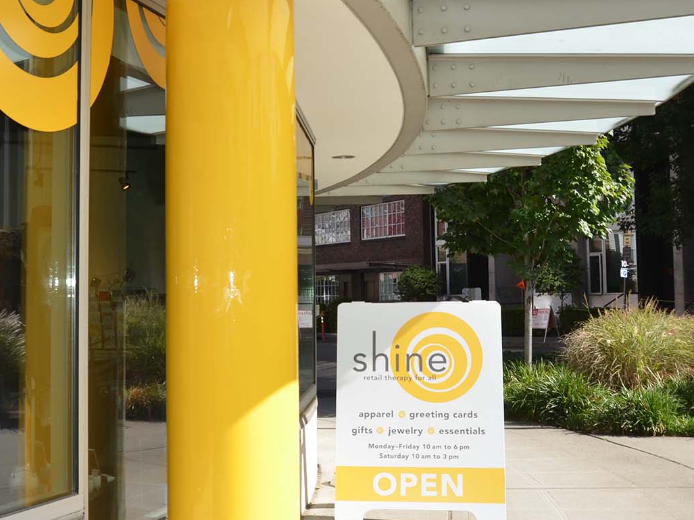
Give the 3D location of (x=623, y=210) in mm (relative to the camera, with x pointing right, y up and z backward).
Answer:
(4634, 836, -14917)

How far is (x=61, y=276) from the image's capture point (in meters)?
3.57

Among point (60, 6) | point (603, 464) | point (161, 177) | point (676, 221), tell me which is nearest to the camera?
point (60, 6)

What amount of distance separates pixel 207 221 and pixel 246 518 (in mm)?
1338

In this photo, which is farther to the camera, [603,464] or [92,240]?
[603,464]

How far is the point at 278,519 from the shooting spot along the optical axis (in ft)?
12.5

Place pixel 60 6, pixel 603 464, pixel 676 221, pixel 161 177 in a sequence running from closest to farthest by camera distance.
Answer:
1. pixel 60 6
2. pixel 161 177
3. pixel 603 464
4. pixel 676 221

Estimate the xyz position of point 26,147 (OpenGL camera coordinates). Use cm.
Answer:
(-134, 47, -343)

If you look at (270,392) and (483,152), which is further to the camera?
(483,152)

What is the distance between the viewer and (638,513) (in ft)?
21.9

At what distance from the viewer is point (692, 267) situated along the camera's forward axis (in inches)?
1269

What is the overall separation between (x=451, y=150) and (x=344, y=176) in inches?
92.3

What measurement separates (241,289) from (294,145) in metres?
0.77

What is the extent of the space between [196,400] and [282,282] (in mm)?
662

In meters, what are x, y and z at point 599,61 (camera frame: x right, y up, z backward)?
(1.87, 1.48, -6.58)

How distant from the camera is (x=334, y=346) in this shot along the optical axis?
30464mm

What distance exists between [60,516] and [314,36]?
306cm

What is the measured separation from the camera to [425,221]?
41617 mm

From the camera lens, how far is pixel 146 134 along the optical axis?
4347 mm

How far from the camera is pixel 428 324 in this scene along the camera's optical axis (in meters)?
6.15

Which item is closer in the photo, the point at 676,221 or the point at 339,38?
the point at 339,38

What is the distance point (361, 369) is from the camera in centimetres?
613

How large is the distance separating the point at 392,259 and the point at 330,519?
1472 inches
